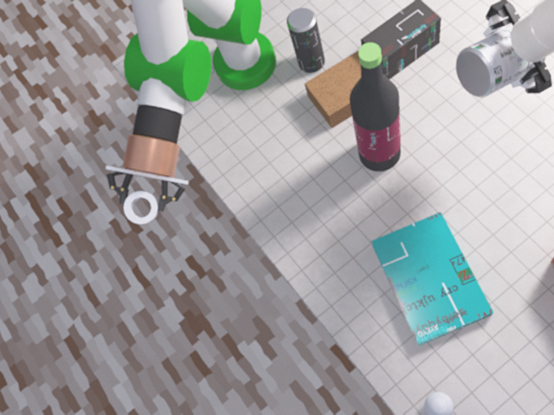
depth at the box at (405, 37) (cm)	108.3
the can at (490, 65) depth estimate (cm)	80.1
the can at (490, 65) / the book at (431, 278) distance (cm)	34.9
